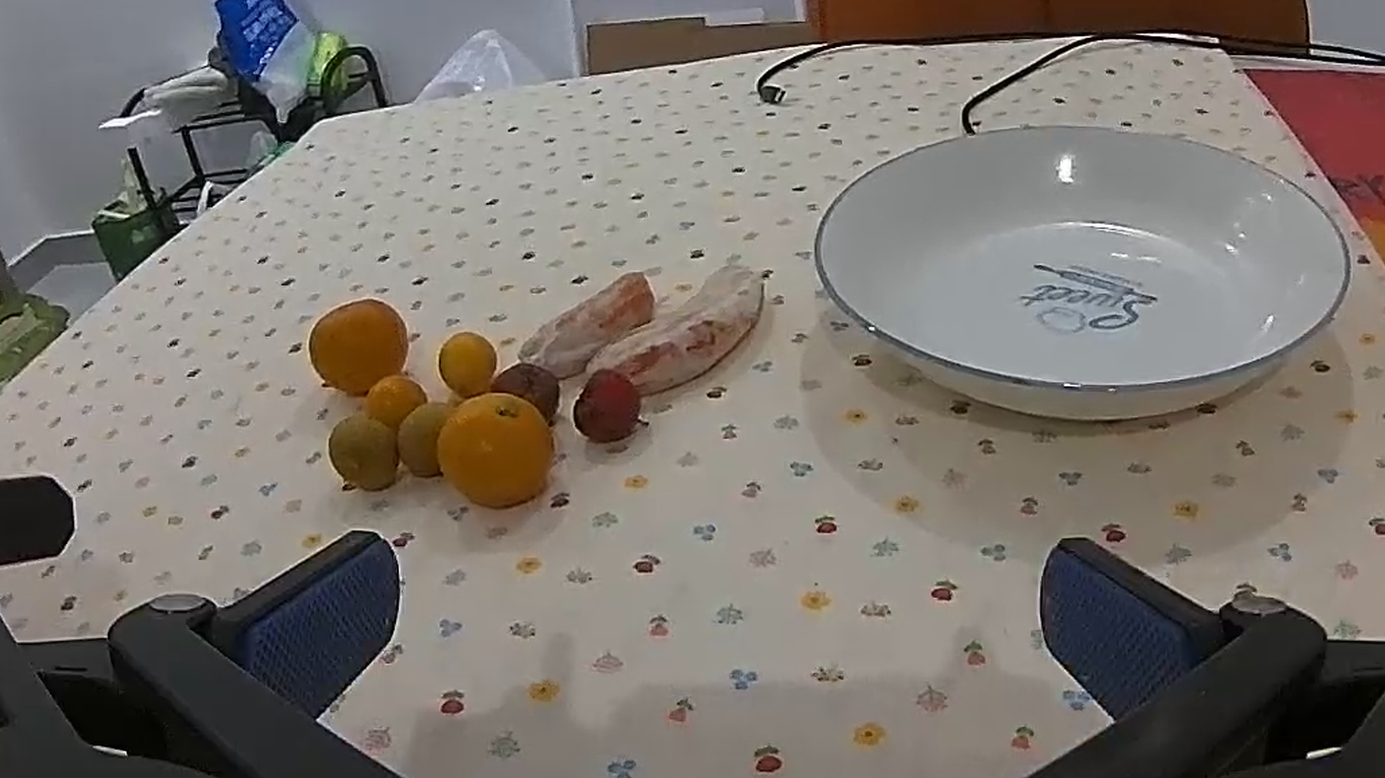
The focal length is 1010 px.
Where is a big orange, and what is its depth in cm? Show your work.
Position in the image: (495, 443)
Edges: (438, 438), (550, 462)
Span in pixels = √((550 − 438)² + (462 − 438)²) = 115 px
Physical span ≈ 3.9 cm
Depth = focal length × physical span / span in pixels = 1010 × 3.9 / 115 = 34.3 cm
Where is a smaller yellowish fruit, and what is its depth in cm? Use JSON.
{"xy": [360, 448], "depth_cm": 34.8}
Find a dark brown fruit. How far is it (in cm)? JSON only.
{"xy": [606, 412], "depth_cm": 35.2}
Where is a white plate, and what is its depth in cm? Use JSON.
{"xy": [1071, 272], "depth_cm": 40.4}
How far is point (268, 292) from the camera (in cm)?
51.7
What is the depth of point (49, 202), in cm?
247.1
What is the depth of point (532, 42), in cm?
202.5
